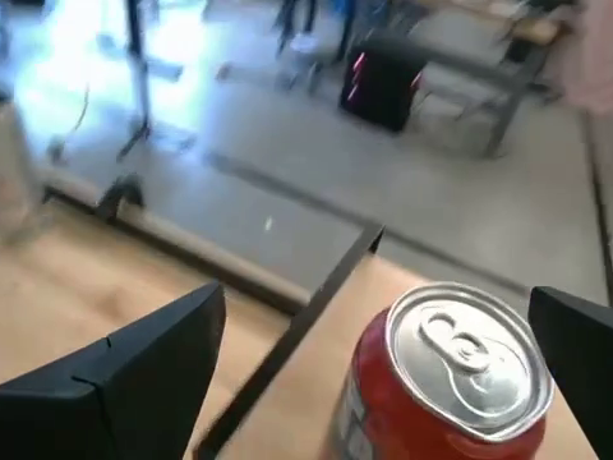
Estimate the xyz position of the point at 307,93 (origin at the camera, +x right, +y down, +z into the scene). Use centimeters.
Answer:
(1.2, -101.5, 310.4)

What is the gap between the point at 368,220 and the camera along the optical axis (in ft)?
6.497

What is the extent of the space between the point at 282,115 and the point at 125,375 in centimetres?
280.4

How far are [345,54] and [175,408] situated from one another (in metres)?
3.656

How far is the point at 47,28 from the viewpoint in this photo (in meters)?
3.205

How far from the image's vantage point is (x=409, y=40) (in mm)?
2651

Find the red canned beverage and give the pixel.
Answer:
(451, 371)

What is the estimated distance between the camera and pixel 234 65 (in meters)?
3.279

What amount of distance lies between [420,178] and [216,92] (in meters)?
1.502

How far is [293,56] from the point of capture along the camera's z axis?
3.648 m

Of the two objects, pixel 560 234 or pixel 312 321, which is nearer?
pixel 312 321

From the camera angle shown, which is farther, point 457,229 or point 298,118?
point 298,118

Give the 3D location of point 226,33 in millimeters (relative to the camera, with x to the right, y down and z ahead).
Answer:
(-711, -1771, 3814)

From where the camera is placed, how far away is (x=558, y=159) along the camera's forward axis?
116.02 inches

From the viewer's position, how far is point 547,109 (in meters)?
3.765

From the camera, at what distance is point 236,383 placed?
395 mm

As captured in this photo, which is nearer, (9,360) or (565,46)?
(9,360)

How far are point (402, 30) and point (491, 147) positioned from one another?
112.9 centimetres
